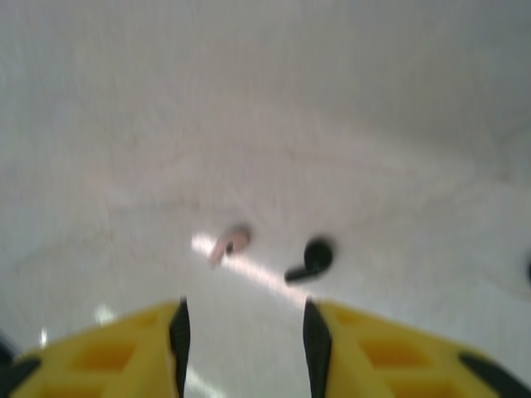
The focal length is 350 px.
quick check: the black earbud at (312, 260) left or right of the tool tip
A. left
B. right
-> B.
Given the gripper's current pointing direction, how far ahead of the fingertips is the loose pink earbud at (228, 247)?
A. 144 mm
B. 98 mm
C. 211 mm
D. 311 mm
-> B.
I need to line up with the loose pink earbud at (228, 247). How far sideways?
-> Left: 9 mm
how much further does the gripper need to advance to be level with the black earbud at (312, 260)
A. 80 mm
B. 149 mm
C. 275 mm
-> A.
